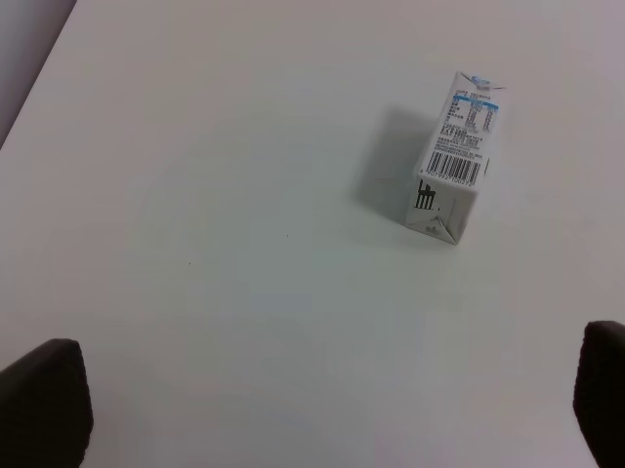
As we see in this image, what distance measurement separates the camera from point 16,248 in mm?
409

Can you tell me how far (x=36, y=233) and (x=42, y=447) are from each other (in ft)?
1.143

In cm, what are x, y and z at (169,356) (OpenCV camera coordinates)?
(-9.1, 7.6, 37.3)

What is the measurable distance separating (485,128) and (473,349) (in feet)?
0.478

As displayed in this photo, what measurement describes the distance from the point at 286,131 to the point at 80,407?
0.375 metres

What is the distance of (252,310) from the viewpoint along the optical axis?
39.1cm

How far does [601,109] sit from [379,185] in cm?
20.5

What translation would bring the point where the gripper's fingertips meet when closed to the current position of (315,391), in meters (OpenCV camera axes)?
(-0.003, 0.068, 0.245)

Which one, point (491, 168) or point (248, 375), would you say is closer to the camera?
point (248, 375)

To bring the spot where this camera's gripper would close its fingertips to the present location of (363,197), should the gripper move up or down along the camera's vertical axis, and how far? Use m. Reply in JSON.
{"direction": "up", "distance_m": 0.056}

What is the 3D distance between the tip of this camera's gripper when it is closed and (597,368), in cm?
5.0

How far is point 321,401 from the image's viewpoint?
36.3 cm

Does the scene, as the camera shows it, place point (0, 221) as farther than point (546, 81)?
No

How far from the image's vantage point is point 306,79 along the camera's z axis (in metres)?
0.502

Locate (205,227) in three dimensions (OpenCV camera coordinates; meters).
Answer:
(-0.078, -0.005, 0.423)

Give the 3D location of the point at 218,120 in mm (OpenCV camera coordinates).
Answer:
(-77, -92, 475)

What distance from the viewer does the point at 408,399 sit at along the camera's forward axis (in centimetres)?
36.5

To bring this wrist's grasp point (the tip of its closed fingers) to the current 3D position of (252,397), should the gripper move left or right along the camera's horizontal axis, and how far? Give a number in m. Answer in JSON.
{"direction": "left", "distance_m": 0.042}

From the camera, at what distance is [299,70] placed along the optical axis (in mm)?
507

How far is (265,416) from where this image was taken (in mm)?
356

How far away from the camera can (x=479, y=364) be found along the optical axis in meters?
0.379

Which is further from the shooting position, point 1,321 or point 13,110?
point 13,110

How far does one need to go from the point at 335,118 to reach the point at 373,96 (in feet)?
0.135

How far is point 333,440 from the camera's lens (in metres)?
0.351

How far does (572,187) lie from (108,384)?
35.5 cm
